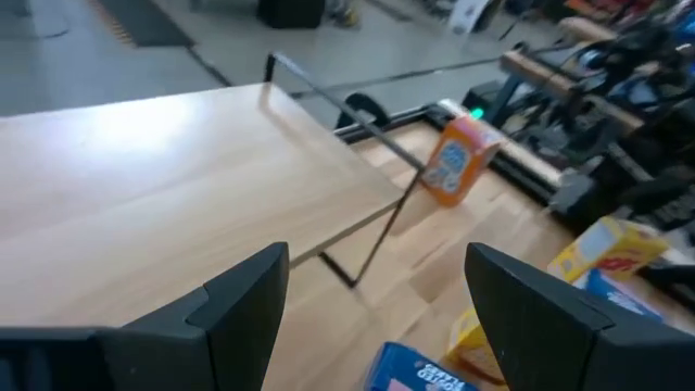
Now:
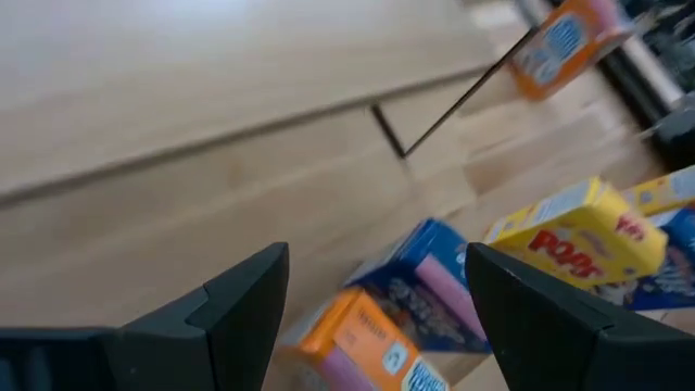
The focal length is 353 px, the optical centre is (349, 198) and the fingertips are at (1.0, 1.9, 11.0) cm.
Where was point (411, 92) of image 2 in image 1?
[346, 235]
